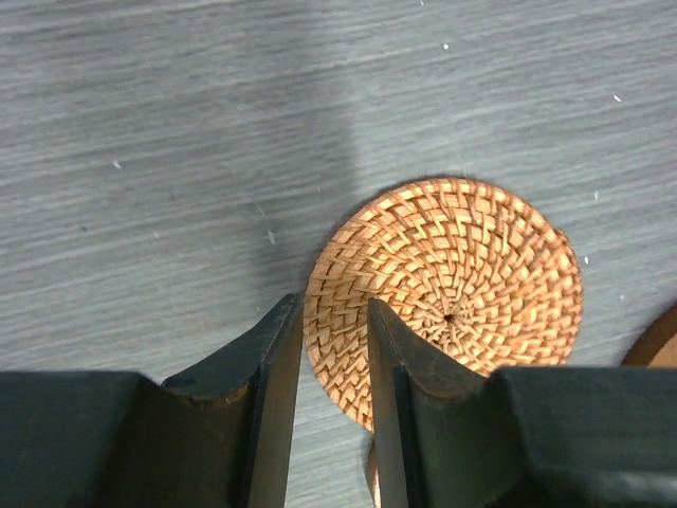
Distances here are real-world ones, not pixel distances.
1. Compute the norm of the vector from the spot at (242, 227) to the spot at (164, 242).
0.028 m
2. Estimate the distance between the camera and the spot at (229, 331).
0.159 m
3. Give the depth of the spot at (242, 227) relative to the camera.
0.146 m
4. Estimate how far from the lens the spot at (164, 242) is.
0.144 m
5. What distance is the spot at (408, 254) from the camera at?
0.153 m
